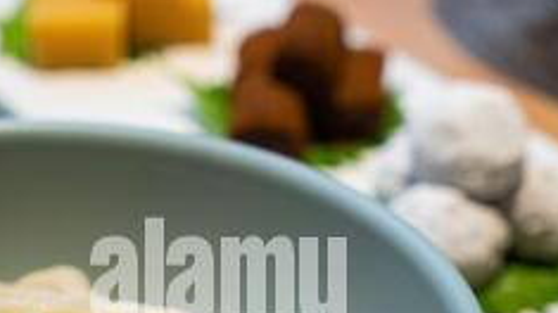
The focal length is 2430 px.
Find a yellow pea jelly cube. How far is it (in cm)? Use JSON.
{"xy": [79, 29], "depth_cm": 86.8}
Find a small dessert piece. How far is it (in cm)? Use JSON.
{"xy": [457, 228], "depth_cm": 72.8}
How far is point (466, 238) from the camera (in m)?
0.728
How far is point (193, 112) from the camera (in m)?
0.845
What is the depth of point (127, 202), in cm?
67.0
